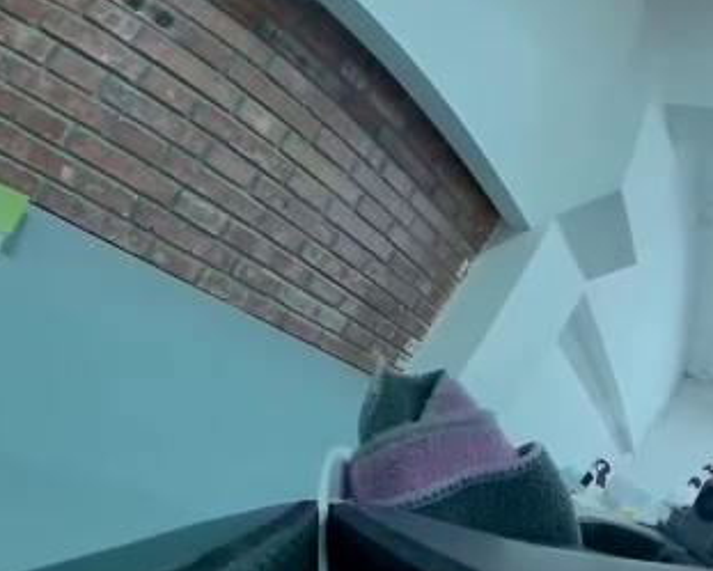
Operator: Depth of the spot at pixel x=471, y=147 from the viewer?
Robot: approx. 0.886 metres
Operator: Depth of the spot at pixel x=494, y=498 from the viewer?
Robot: approx. 0.103 metres
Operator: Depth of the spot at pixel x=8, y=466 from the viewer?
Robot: approx. 0.112 metres
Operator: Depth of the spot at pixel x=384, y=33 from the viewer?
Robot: approx. 0.662 metres
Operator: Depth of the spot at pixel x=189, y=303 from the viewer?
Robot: approx. 0.595 metres
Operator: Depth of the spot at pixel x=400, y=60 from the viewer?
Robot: approx. 0.721 metres
